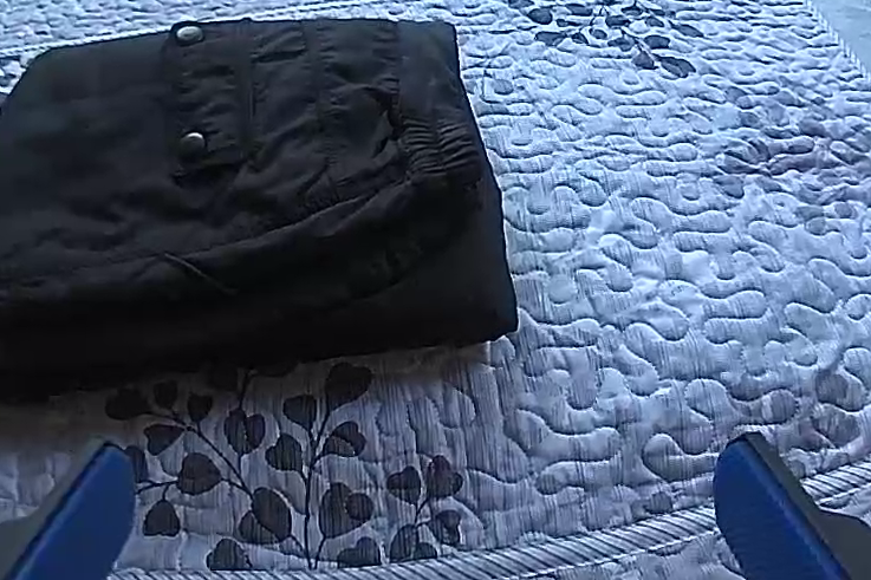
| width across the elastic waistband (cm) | 4.2 |
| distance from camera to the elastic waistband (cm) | 37.1 |
